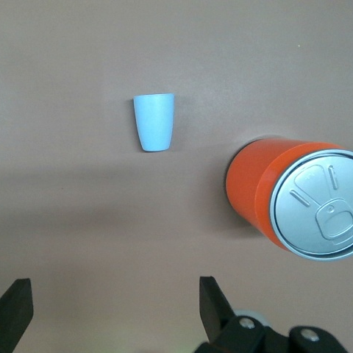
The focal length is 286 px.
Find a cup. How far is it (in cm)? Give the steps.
Pixel: (154, 122)
Opposite edges: (153, 94), (153, 151)
Size in pixels = 151 − 94 = 57 px
Physical size ≈ 11.0 cm
Depth = focal length × physical size / size in pixels = 286 × 11.0 / 57 = 55.2 cm
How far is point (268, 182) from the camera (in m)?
0.422
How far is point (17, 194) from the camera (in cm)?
63.4
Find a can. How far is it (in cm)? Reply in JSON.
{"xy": [295, 199], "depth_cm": 40.5}
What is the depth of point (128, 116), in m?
0.595
